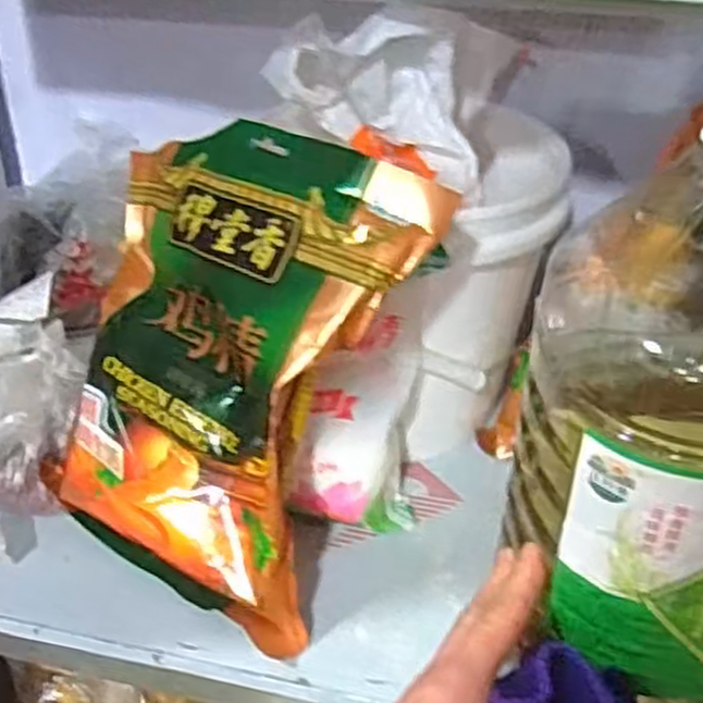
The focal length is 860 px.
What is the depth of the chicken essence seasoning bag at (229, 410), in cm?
49.4
